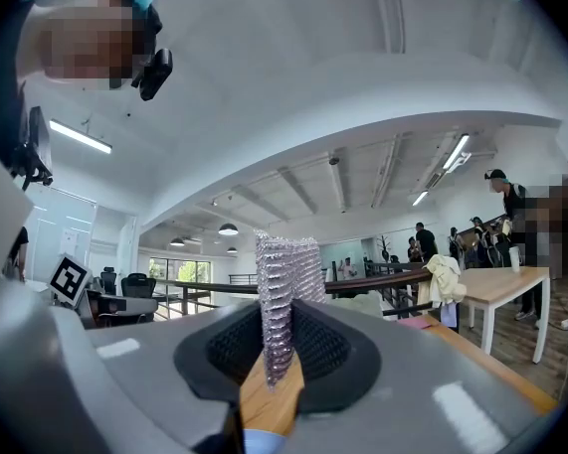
**Estimate how far the spot at pixel <364, 175> lies from the spot at pixel <213, 180> in the physical scene.**
3.55 m.

**Please report the distance between the lens and the spot at pixel <212, 168>.**
1.79 m.

**At which pixel can you see a scrubber, and how far away, in meters?**
<282, 295>, 0.10 m

